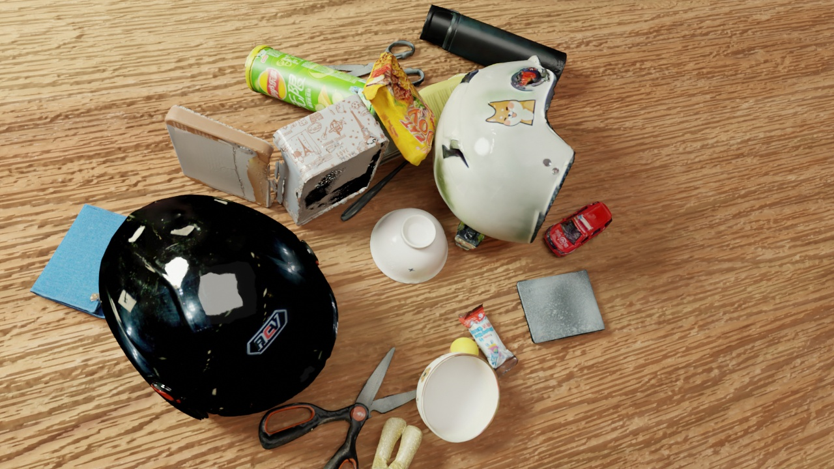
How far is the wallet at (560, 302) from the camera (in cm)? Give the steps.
Edge pixels: (524, 313), (595, 298)
Actual size across the line of sight ≈ 10.9 cm
Size in pixels = √((595 - 524)² + (313 - 298)²) = 73 px
Focal length ≈ 600 px
Distance from the camera = focal length × actual size / size in pixels = 600 × 10.9 / 73 = 89.6 cm
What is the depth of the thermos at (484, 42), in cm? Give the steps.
Edge pixels: (425, 21), (562, 73)
Actual size across the line of sight ≈ 24.8 cm
Size in pixels = √((562 - 425)² + (73 - 21)²) = 147 px
Distance from the camera = focal length × actual size / size in pixels = 600 × 24.8 / 147 = 101.2 cm
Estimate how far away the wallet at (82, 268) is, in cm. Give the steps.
Edge pixels: (100, 208), (66, 306)
Actual size across the line of sight ≈ 13.4 cm
Size in pixels = √((100 - 66)² + (306 - 208)²) = 104 px
Distance from the camera = focal length × actual size / size in pixels = 600 × 13.4 / 104 = 77.3 cm
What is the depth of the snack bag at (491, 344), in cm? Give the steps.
Edge pixels: (469, 311), (508, 371)
Actual size across the line of sight ≈ 10.2 cm
Size in pixels = √((508 - 469)² + (371 - 311)²) = 72 px
Distance from the camera = focal length × actual size / size in pixels = 600 × 10.2 / 72 = 85.0 cm
